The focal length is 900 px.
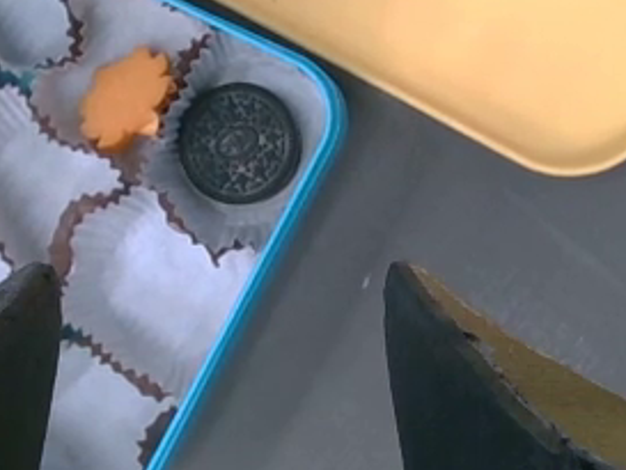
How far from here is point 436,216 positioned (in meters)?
0.35

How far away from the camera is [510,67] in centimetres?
33.6

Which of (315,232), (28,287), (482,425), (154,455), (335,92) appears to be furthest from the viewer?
(315,232)

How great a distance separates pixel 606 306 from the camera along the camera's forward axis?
0.34 metres

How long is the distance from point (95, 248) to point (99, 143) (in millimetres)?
42

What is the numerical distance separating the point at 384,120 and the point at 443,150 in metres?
0.03

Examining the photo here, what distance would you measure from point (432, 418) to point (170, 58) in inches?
9.46

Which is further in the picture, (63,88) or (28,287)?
(63,88)

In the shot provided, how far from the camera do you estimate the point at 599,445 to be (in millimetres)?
80

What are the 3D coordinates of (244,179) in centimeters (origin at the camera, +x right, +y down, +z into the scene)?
(-2.6, -2.1, 33.9)

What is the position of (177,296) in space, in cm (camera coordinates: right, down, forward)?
(-5.3, 2.4, 35.2)

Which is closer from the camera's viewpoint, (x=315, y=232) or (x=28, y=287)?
(x=28, y=287)

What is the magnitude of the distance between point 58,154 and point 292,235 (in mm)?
94

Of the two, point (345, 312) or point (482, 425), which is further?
point (345, 312)

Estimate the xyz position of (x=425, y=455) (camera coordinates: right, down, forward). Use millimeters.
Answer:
(14, 28, 121)

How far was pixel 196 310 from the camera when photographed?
350mm

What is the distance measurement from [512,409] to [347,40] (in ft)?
0.87

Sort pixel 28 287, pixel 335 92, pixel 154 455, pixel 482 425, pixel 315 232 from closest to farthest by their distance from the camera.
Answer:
1. pixel 482 425
2. pixel 28 287
3. pixel 335 92
4. pixel 154 455
5. pixel 315 232

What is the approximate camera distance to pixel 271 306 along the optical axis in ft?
1.17

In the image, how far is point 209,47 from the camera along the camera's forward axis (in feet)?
1.08

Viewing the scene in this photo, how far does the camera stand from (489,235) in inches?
13.59

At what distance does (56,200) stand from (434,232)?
0.14 m

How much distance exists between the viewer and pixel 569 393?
9.6 cm
